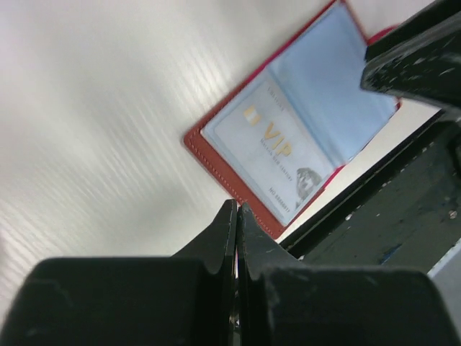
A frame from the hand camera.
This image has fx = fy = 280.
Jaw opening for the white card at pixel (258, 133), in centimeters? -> That'd be about 6.1 cm.
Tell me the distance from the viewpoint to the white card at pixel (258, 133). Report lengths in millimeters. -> The camera is 194 mm from the white card at pixel (258, 133).
